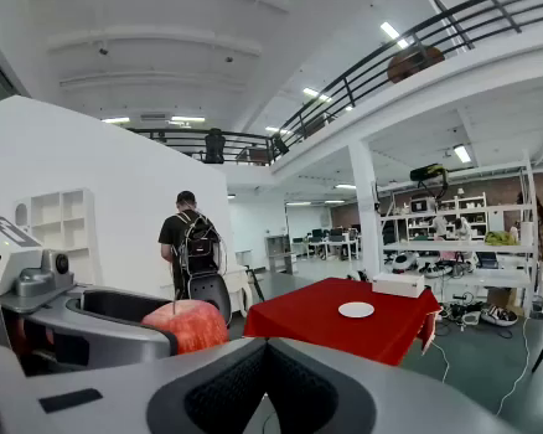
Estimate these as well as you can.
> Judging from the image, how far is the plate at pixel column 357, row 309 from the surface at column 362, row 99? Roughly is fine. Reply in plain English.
It's about 3.5 m.
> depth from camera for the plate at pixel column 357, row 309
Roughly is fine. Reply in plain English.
That's 0.7 m.
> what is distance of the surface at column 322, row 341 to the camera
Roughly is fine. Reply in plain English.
Close to 0.5 m.
